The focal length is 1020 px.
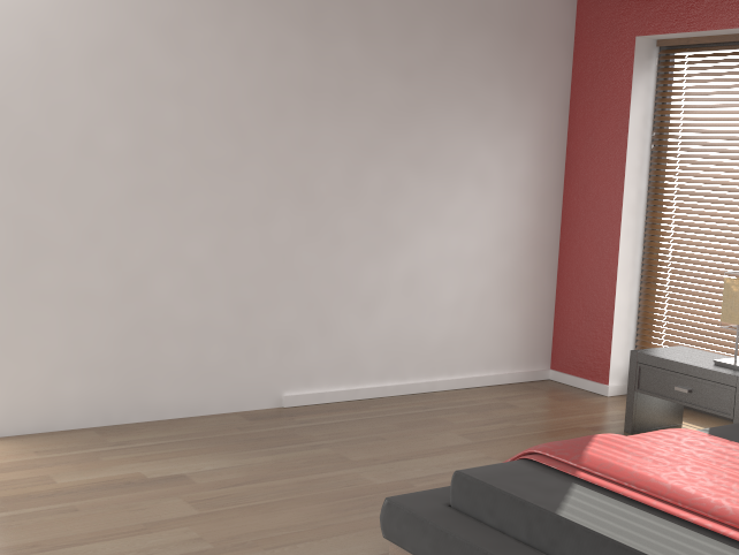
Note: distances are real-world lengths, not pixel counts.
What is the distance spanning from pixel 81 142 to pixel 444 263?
216cm

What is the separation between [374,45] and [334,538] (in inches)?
110

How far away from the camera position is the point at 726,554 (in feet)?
8.87

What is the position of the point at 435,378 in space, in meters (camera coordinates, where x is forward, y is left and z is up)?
(5.89, -0.38, -0.58)

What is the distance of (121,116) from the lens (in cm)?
469

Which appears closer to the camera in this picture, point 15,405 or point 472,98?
point 15,405

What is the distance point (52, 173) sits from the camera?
4554mm

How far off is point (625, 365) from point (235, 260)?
246 cm

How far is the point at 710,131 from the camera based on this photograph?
5.53 meters

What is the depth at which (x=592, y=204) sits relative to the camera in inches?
238

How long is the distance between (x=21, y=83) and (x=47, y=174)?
0.40 metres

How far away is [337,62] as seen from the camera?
5269 millimetres

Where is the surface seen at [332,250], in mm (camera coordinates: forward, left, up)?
(5393, 195, 143)

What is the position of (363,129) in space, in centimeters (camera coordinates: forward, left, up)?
(540, 3, 78)

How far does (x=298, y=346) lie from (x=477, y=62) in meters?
1.90

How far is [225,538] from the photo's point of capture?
3513 millimetres

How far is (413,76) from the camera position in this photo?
5.54 metres

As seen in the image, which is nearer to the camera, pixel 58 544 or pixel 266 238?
pixel 58 544

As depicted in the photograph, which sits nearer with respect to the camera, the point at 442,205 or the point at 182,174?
the point at 182,174

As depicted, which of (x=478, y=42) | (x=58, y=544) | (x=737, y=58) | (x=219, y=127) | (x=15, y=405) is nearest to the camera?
(x=58, y=544)

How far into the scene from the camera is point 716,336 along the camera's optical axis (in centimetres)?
553

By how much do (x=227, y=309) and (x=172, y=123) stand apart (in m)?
0.94

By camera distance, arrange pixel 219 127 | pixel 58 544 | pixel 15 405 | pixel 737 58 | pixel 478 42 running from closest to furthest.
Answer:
pixel 58 544 → pixel 15 405 → pixel 219 127 → pixel 737 58 → pixel 478 42
